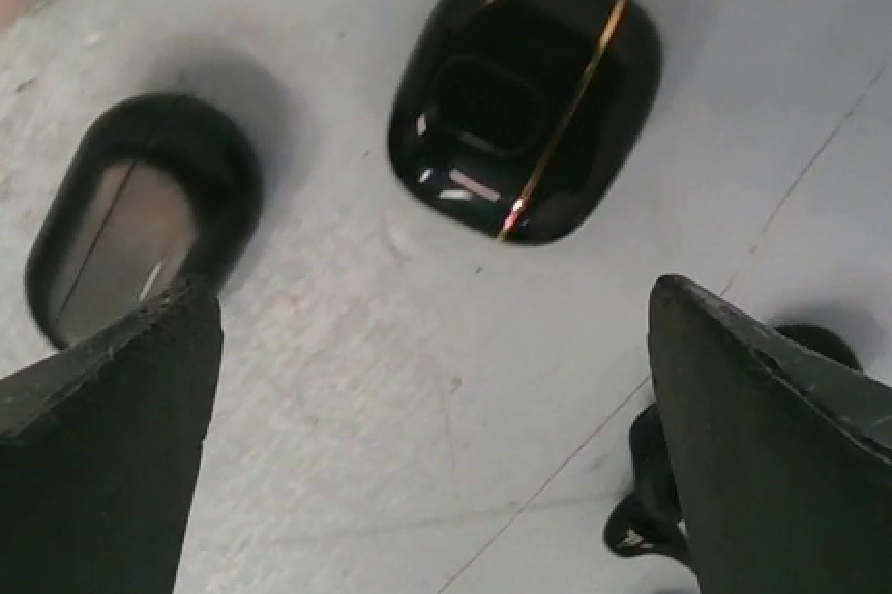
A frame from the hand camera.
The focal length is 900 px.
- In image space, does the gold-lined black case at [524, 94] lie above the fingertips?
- yes
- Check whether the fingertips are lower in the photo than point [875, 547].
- no
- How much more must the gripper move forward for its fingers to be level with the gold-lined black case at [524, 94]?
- 3.2 centimetres
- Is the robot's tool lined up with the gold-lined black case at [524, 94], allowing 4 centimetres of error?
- yes
